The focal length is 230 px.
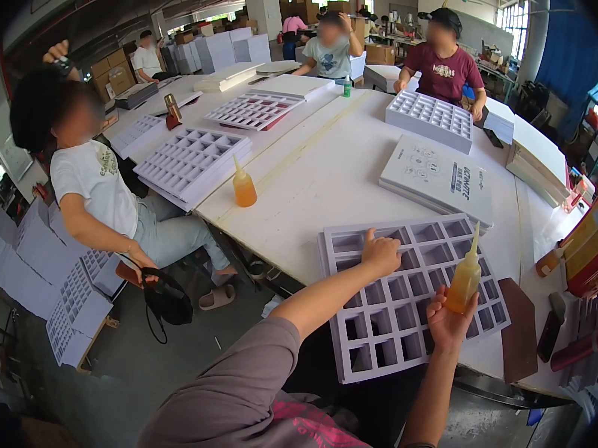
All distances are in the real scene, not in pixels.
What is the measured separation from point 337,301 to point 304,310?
0.072 m

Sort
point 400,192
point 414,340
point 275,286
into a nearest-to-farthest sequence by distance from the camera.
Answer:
point 414,340 < point 400,192 < point 275,286

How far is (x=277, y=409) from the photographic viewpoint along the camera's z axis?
0.322 metres

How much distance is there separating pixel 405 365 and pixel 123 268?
106.6 centimetres

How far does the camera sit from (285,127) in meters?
0.940

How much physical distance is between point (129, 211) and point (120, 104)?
80.76 inches

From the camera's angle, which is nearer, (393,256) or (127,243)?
(393,256)

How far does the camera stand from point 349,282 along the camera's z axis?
0.398 metres

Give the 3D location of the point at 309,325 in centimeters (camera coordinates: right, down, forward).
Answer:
(1.5, 14.7, 31.0)

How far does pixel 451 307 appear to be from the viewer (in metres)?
0.370

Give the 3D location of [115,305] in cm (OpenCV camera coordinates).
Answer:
(-124.5, 55.7, 111.3)

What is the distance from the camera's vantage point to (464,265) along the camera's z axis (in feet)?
1.141

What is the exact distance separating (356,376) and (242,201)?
55.3cm

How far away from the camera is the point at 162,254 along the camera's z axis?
776mm

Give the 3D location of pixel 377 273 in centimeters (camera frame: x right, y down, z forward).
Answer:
(15.4, 9.7, 42.7)

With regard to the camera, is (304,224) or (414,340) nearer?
(414,340)

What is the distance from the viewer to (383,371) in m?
0.343

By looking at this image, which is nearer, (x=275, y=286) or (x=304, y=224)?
(x=304, y=224)

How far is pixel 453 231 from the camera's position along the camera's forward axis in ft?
1.851

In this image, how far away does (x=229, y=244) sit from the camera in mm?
934

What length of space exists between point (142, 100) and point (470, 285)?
2.698 meters

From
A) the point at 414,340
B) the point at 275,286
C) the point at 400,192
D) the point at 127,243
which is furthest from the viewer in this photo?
the point at 275,286

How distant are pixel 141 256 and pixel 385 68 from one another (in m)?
2.385
